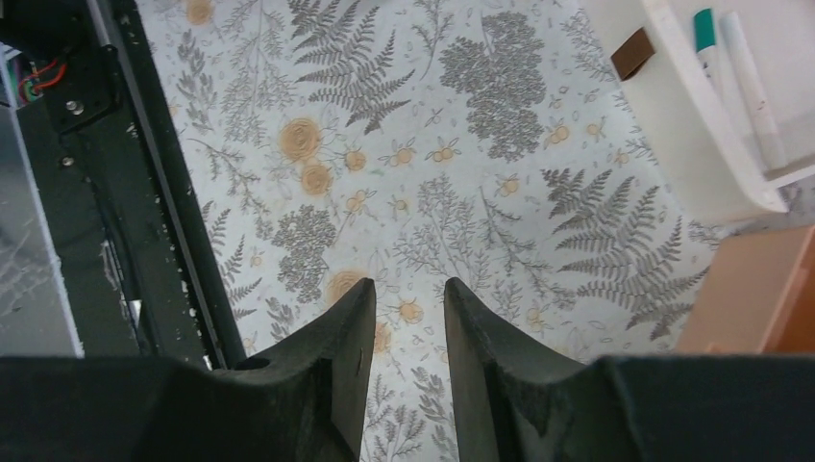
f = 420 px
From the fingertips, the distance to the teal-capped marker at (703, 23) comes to 0.33 m.
